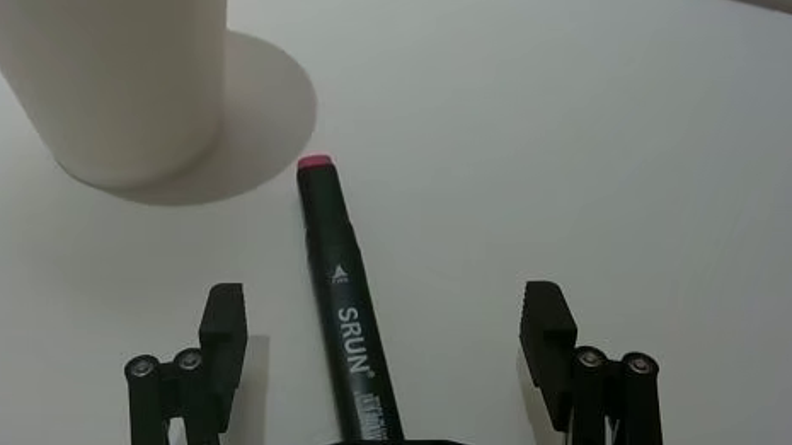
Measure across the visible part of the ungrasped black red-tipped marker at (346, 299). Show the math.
Actual span ≈ 1.5 cm
Edge pixels: (318, 305), (370, 295)
Span in the image = sqrt((370 - 318)^2 + (305 - 295)^2) = 53 px
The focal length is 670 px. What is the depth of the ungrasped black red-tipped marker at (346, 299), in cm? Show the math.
Distance = focal length * actual span / span in the image = 670 * 1.5 / 53 = 19.0 cm
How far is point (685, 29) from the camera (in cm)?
30.8
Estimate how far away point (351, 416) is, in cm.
17.4
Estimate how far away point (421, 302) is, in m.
0.21
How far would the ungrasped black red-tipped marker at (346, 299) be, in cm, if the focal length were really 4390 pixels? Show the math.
Distance = focal length * actual span / span in the image = 4390 * 1.5 / 53 = 124.2 cm
